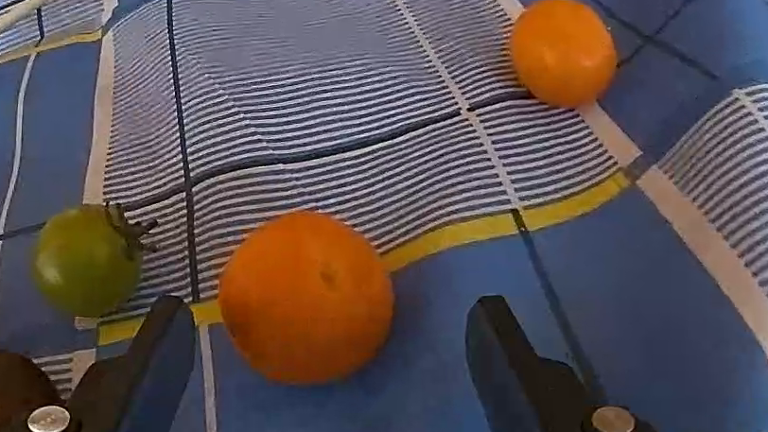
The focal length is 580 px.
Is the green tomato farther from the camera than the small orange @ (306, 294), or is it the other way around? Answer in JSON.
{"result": "green tomato"}
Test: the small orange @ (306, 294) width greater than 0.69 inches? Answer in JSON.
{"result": true}
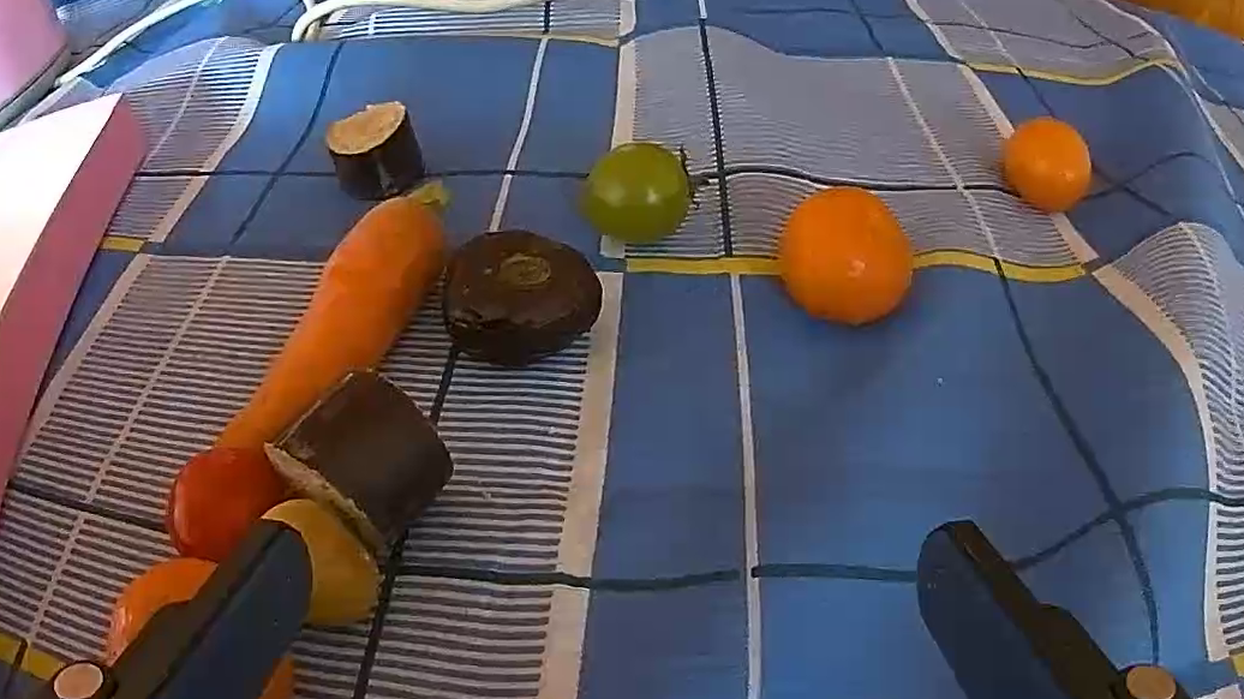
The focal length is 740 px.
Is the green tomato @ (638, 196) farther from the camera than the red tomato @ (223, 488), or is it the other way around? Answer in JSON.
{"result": "green tomato"}
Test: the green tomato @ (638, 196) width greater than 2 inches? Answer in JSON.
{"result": false}
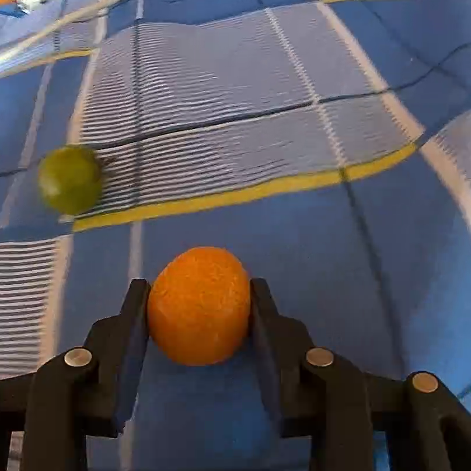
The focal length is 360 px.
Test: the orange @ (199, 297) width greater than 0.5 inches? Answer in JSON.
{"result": true}
